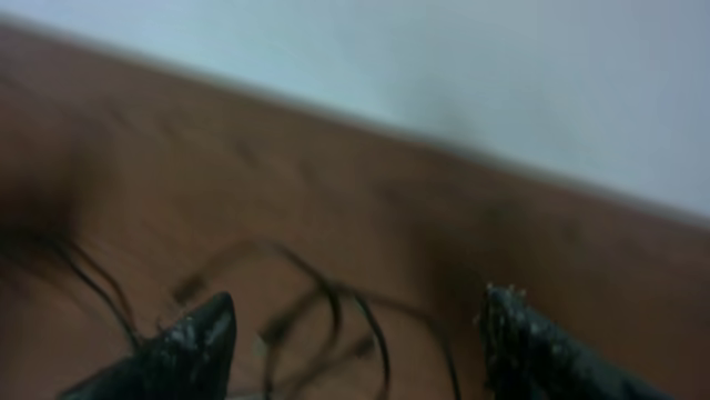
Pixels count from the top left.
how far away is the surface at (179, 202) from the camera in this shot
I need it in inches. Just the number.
17.0
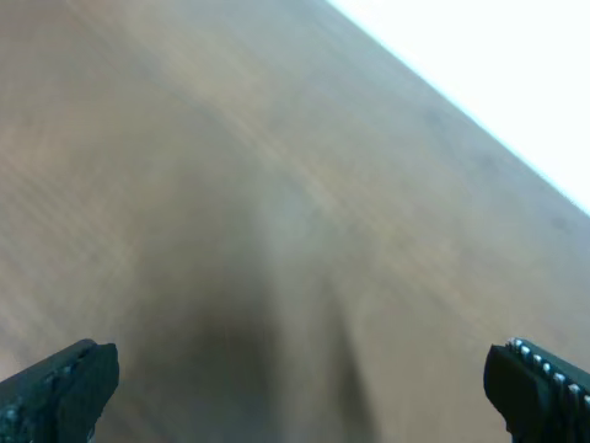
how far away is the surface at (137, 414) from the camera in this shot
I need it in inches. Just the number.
6.5
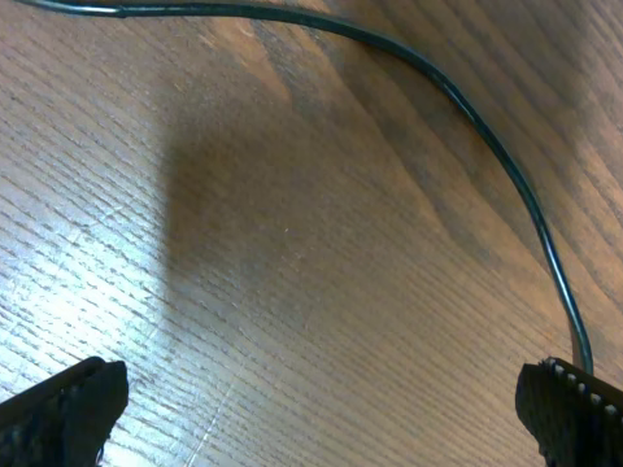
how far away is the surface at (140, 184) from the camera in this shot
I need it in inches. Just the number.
5.5
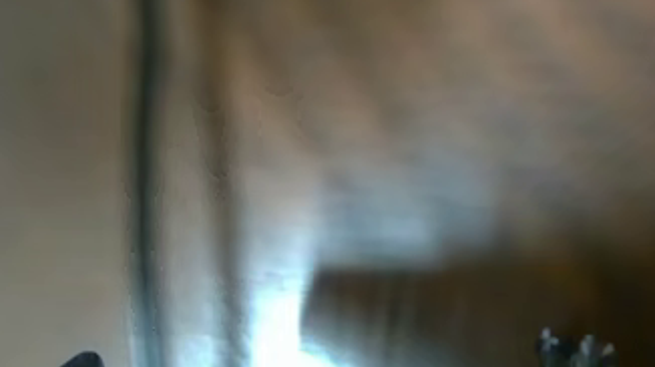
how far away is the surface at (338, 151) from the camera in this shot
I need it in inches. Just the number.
4.6
